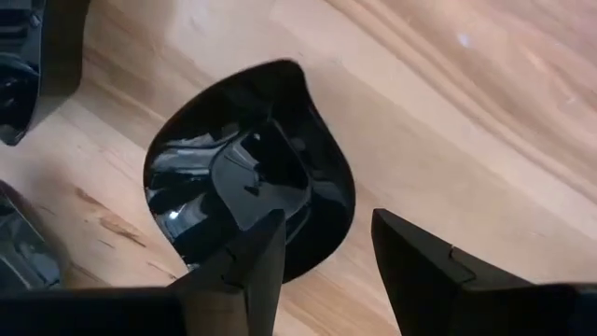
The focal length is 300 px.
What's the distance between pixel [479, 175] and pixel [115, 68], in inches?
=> 7 inches
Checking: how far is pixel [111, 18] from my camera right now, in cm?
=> 14 centimeters
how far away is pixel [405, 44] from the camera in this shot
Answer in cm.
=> 12 centimeters
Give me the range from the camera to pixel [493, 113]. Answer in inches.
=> 5 inches
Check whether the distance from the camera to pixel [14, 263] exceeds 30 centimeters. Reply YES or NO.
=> NO
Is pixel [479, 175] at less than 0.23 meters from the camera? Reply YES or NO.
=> YES
